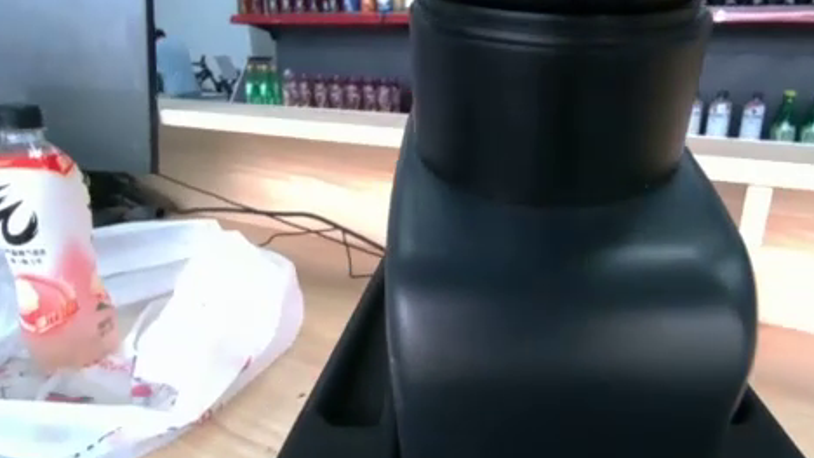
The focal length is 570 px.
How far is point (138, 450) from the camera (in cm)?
35.8
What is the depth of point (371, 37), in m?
2.193
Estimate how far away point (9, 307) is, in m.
0.453
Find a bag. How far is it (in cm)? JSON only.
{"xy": [21, 427], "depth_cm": 31.7}
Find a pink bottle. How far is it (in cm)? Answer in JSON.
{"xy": [30, 181], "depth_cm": 37.9}
